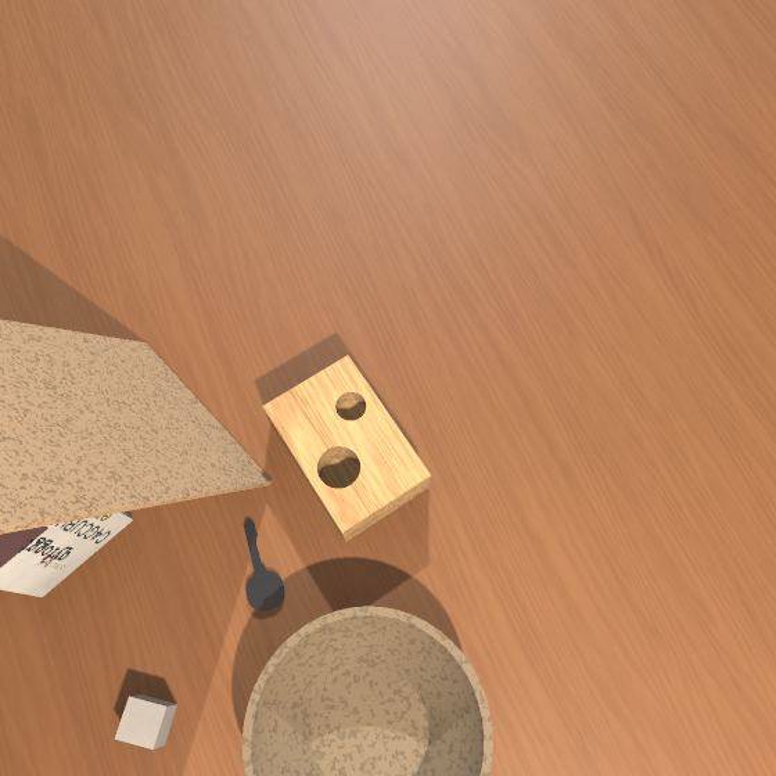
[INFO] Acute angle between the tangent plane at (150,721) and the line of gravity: 90 degrees
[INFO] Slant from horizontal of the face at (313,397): 0 degrees
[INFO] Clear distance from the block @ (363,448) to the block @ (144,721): 0.123 metres
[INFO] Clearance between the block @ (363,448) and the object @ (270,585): 0.038 metres
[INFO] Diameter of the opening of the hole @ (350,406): 0.017 metres
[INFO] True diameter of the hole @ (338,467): 0.024 metres
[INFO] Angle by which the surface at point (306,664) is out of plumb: 35 degrees
